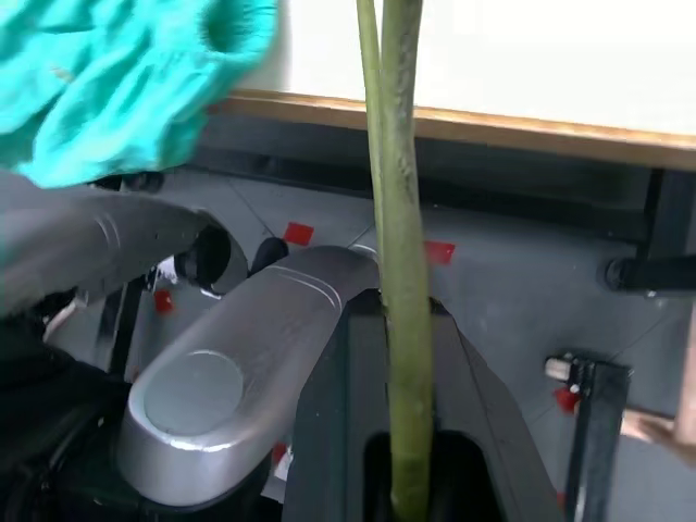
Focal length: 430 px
Tell me: the spot at pixel 484,407 or the spot at pixel 255,346, which is nearer the camera?

The spot at pixel 484,407.

the camera and the spot at pixel 137,420 less than 10 cm apart?

No.

Depth comparison between the spot at pixel 406,285 and the spot at pixel 505,136: which is farther?

The spot at pixel 505,136.

